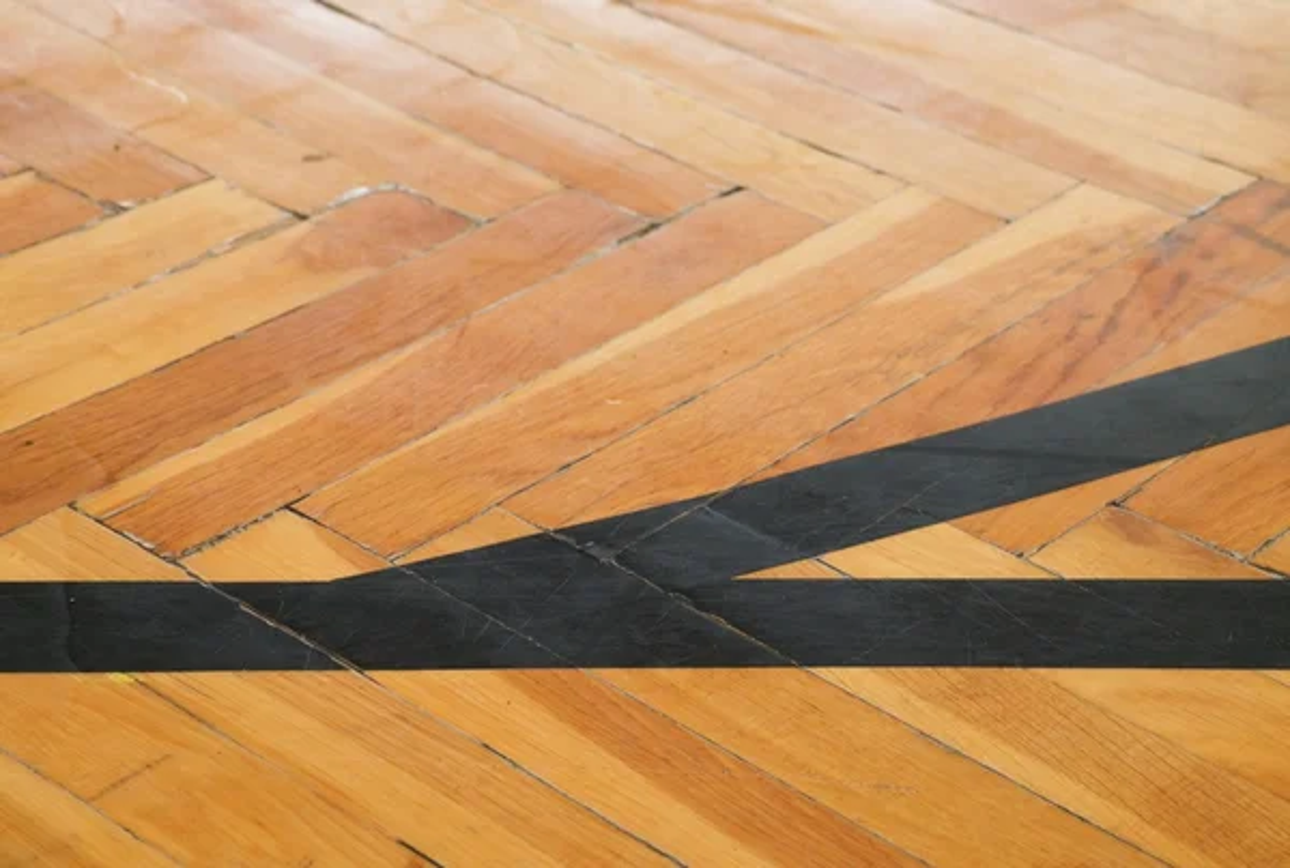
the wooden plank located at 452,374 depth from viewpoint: 1.011 m
